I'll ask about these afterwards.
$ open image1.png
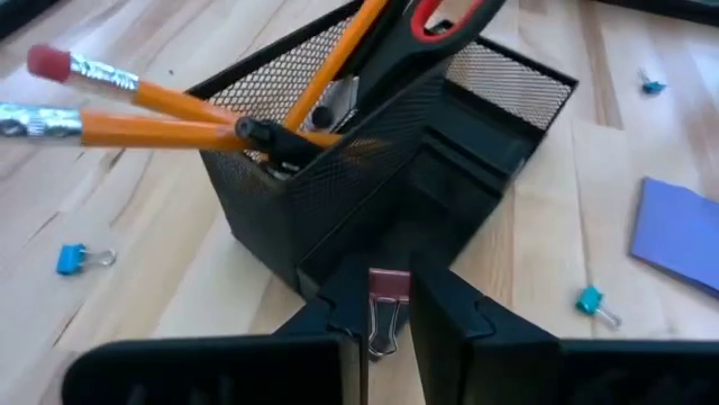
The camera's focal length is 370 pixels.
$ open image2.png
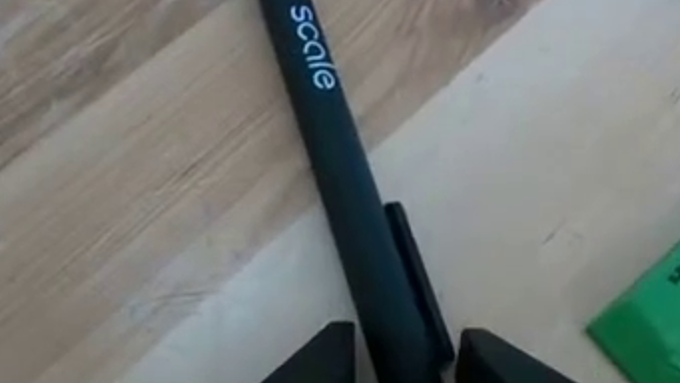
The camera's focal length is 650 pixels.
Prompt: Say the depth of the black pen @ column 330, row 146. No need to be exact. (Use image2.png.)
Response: 5 inches

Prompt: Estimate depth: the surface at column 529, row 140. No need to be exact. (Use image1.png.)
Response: 11 inches

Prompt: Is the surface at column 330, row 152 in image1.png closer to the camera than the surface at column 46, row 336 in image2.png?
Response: nope

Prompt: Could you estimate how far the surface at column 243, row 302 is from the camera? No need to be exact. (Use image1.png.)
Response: 7 inches

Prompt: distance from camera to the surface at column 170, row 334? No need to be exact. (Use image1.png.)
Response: 7 inches

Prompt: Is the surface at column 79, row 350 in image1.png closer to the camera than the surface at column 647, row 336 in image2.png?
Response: nope

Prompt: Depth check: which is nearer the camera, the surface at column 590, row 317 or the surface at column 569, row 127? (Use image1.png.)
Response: the surface at column 590, row 317

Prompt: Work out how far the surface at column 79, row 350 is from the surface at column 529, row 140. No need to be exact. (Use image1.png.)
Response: 12 inches

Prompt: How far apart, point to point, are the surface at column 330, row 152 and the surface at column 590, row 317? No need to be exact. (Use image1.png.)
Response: 7 inches

